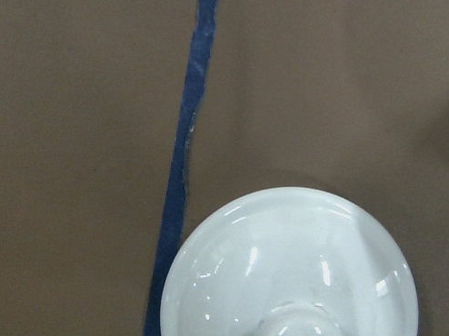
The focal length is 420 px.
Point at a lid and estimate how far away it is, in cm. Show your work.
Position in the image: (290, 266)
Opposite edges: (170, 271), (410, 271)
Span in pixels = 410 − 170 = 240 px
True span ≈ 9.8 cm
Distance from the camera = focal length × true span / span in pixels = 420 × 9.8 / 240 = 17.1 cm
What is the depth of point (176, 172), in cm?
18.4
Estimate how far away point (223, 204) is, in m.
0.18
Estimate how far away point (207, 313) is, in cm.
16.6
